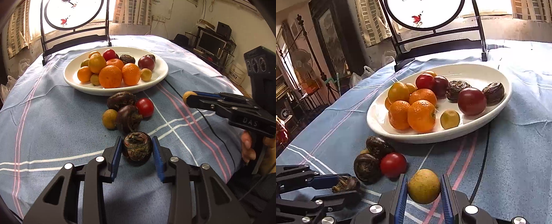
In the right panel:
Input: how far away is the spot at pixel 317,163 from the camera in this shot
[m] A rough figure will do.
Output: approximately 0.27 m
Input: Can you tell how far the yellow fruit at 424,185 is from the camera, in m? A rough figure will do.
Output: approximately 0.11 m
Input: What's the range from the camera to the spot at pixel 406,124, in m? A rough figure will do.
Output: approximately 0.23 m
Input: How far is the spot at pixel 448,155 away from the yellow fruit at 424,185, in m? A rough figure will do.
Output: approximately 0.09 m
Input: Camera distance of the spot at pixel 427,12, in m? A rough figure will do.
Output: approximately 0.52 m
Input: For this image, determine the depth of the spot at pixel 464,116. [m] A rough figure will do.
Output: approximately 0.23 m
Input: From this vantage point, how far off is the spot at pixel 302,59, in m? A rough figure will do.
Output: approximately 1.88 m
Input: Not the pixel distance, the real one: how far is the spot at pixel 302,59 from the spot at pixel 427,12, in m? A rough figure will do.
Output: approximately 2.21 m
